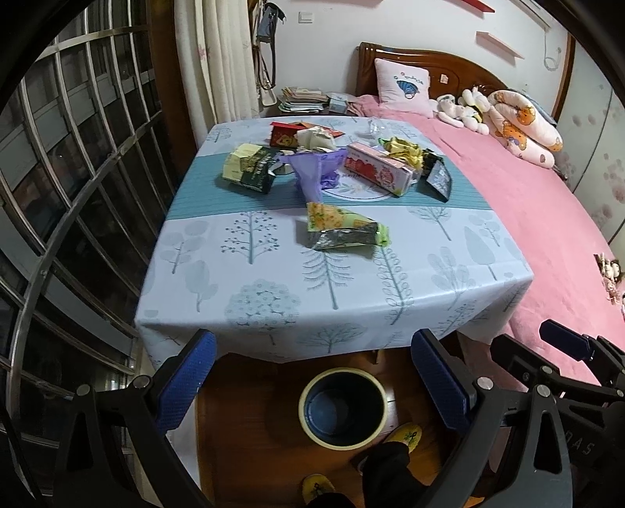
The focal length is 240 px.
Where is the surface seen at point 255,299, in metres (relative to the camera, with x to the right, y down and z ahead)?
(-0.065, 0.042, 0.273)

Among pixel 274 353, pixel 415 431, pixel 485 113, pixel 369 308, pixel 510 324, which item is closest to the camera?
pixel 369 308

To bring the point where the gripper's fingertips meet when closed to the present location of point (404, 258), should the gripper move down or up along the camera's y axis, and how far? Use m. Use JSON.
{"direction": "up", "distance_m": 0.042}

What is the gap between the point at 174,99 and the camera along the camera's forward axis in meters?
0.61

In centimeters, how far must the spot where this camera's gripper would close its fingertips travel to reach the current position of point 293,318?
13.7

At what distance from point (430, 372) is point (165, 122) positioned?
3.324 ft

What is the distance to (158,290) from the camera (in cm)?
27.5

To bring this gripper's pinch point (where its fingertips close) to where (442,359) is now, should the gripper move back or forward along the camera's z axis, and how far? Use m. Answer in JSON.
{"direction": "back", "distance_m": 0.051}

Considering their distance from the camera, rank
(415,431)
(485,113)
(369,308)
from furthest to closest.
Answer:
(485,113), (415,431), (369,308)

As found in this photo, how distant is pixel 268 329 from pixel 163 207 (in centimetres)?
74.1

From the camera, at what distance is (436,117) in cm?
116.4

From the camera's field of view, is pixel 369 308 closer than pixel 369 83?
Yes

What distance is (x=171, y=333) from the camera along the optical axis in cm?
26.4

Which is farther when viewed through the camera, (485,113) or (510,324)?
(485,113)

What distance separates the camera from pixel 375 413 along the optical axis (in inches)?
22.26

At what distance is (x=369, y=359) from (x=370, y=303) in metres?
0.67

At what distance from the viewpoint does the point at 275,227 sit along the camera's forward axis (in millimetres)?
345

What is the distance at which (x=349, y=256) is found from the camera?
0.32 m

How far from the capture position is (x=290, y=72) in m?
1.15

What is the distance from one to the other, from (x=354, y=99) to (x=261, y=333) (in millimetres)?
1432

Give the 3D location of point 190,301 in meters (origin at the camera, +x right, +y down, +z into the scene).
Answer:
(-0.150, 0.047, 0.269)

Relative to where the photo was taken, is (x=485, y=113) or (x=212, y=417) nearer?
(x=212, y=417)

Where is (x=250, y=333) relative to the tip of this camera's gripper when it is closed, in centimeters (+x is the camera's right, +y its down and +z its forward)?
(-7.3, 4.8, 14.3)

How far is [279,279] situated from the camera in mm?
292

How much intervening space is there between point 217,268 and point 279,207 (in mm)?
140

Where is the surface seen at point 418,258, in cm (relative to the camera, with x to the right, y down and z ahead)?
(15.2, -0.8, 31.6)

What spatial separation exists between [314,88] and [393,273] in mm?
1495
